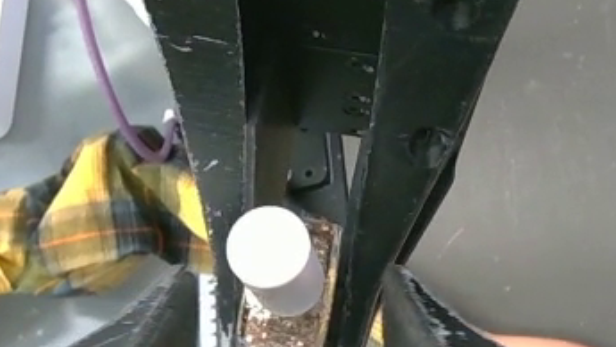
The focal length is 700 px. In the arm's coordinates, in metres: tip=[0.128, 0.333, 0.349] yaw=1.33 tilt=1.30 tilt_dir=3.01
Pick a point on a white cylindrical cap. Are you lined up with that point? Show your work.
White cylindrical cap: pixel (275, 262)
Spot straight below the gripper: (291, 281)
Gap right in the picture ≈ 0.005 m (measured in the arm's xy plane; from this camera angle, the point appears left of the landing spot)
Gap up in the picture ≈ -0.002 m
Picture right, in the arm's axes = (cos(yaw), sin(yaw)) = (cos(1.33), sin(1.33)) = (0.238, 0.971)
Picture up, in the arm's axes = (-sin(yaw), cos(yaw)) = (-0.971, 0.238)
Move = gap right · picture right + gap up · picture up = 0.005 · (0.238, 0.971) + (-0.002) · (-0.971, 0.238) = (0.003, 0.004) m
Goal = tip + move = (0.128, 0.333) + (0.003, 0.004) = (0.131, 0.337) m
Length of the move = √(0.003² + 0.004²) = 0.005 m
Lined up (within 0.02 m)? 0.005 < 0.02, so yes
